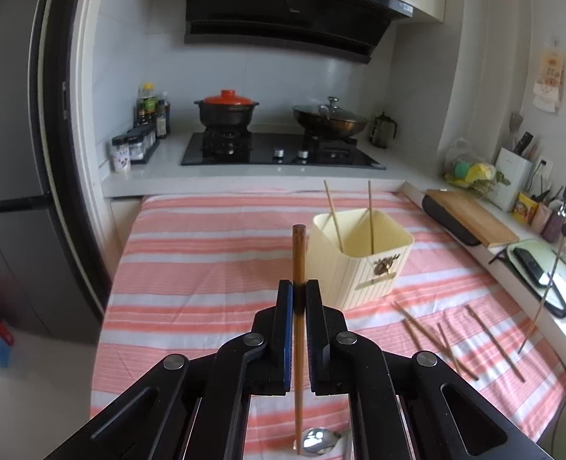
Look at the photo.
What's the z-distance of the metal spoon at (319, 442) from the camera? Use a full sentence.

Along the camera's viewing axis, the metal spoon at (319, 442) is 223 mm out.

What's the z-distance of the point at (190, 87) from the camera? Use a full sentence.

Along the camera's viewing axis, the point at (190, 87) is 1022 mm out.

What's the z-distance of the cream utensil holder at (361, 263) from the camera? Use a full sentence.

Along the camera's viewing axis, the cream utensil holder at (361, 263) is 369 mm out.

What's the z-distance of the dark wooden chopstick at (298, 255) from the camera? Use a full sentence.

Along the camera's viewing axis, the dark wooden chopstick at (298, 255) is 138 mm out.

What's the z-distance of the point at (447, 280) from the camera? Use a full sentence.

Along the camera's viewing axis, the point at (447, 280) is 510 mm out.

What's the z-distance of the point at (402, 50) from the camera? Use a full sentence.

Along the camera's viewing axis, the point at (402, 50) is 1015 mm out.

